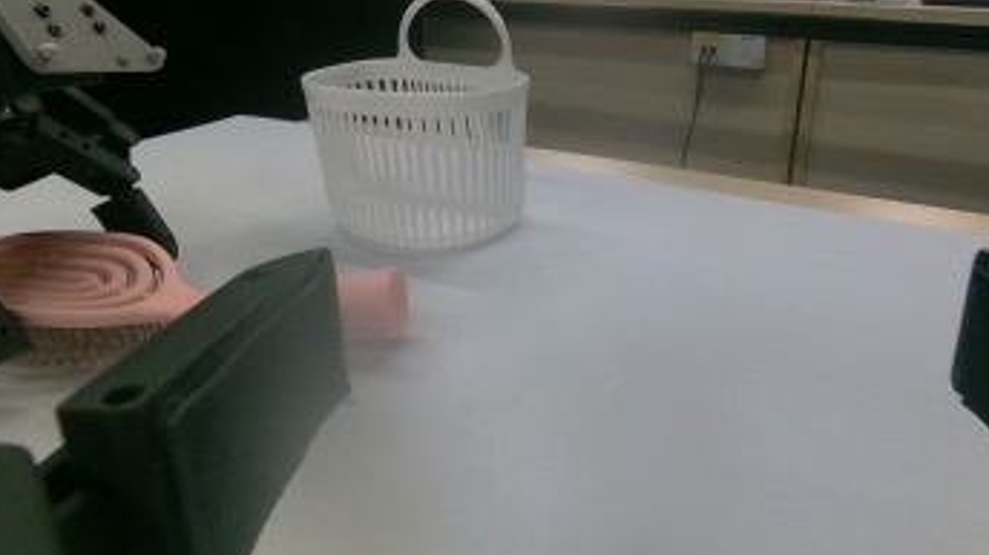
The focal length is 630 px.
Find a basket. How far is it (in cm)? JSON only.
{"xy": [415, 119], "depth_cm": 32.9}
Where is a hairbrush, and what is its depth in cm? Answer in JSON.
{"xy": [90, 289], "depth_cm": 26.2}
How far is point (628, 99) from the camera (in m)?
1.635
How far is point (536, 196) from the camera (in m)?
0.451
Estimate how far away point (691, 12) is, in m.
1.482
